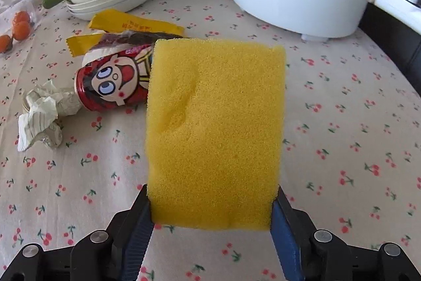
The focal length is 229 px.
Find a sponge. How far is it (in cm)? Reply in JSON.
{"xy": [214, 131], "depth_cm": 10.1}
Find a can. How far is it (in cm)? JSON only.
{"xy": [112, 81], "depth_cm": 17.6}
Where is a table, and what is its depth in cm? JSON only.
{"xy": [359, 131], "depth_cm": 18.1}
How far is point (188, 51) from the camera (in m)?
0.103
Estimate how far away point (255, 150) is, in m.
0.100
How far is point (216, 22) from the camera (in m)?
0.278
